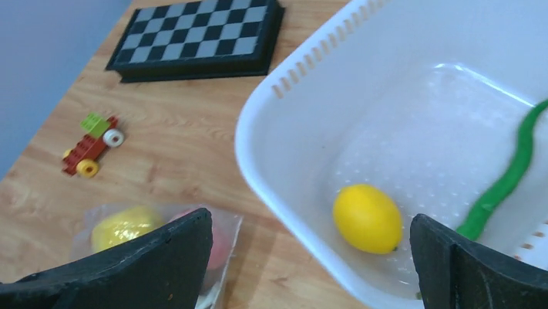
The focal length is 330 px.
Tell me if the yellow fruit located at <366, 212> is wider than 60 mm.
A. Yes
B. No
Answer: A. Yes
